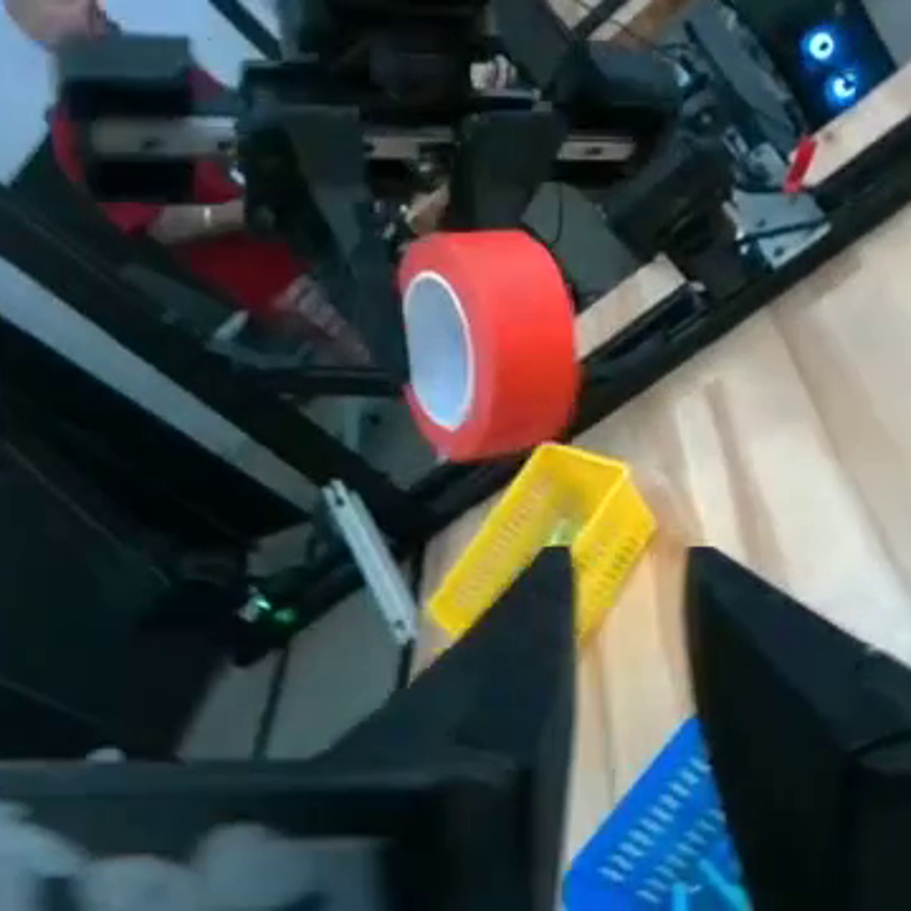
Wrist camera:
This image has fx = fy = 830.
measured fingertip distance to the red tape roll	0.099 m
